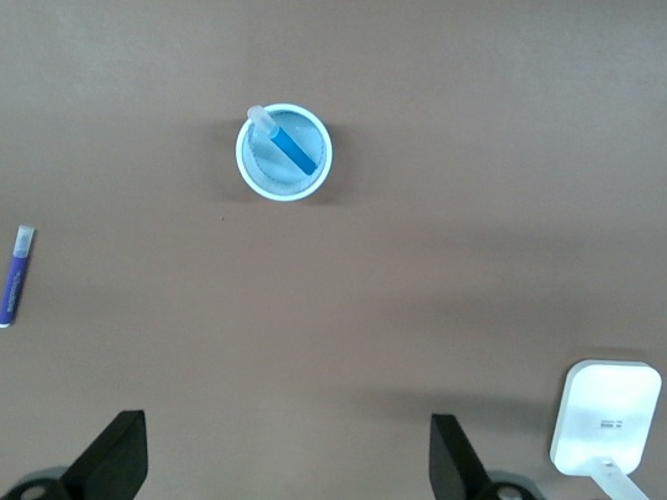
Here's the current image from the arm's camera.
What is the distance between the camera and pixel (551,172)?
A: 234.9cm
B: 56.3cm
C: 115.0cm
B
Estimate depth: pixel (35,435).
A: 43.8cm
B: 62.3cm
B
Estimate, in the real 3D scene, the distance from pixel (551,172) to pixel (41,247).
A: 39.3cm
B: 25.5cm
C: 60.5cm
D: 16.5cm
C
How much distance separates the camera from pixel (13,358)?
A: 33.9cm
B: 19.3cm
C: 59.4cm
C
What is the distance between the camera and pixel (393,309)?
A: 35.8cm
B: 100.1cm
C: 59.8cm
C
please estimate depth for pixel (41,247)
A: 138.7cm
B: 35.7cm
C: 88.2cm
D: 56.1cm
D
